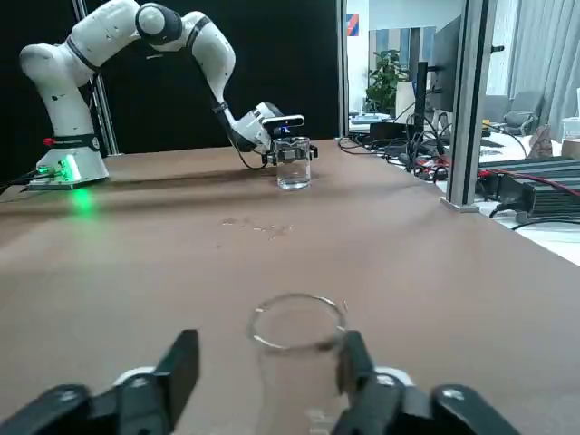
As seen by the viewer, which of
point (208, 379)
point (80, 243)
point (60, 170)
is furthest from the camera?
point (60, 170)

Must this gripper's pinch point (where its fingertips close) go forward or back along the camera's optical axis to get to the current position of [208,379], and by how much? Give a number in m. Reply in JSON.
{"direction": "forward", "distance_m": 0.140}

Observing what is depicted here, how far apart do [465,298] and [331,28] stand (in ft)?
5.198

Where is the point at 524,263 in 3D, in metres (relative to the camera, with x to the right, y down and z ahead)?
(0.306, 0.058, 0.456)

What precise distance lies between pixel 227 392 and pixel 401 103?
1851mm

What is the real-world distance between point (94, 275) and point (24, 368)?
7.27 inches

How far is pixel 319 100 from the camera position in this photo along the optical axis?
1739 millimetres

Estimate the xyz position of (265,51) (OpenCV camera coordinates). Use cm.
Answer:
(-12.3, -78.9, 164.4)

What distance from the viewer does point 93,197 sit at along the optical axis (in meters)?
0.937

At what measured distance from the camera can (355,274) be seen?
456 millimetres

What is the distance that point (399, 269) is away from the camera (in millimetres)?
460

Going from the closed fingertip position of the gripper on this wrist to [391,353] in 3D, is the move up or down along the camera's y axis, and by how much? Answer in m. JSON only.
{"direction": "down", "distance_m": 0.066}

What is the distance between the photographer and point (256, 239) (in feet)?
1.933

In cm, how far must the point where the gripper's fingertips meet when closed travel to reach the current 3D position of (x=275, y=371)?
16.4

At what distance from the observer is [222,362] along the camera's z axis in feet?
1.033

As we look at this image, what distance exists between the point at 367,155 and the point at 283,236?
0.813 m

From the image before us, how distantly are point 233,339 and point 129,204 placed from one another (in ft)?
2.037

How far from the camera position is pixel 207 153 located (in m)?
1.604

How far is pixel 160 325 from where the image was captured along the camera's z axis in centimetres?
37.3

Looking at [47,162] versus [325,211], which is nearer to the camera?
[325,211]

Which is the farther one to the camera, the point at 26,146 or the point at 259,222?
the point at 26,146

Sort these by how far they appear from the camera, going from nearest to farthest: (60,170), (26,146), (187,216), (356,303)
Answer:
1. (356,303)
2. (187,216)
3. (60,170)
4. (26,146)

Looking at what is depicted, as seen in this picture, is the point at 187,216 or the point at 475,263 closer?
the point at 475,263

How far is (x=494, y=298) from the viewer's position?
15.13 inches

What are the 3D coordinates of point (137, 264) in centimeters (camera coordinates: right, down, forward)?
(-23.0, 6.8, 52.2)

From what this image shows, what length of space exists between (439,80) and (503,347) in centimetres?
135.6

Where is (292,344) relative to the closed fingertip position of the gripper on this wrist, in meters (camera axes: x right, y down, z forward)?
(0.010, 0.065, 0.177)
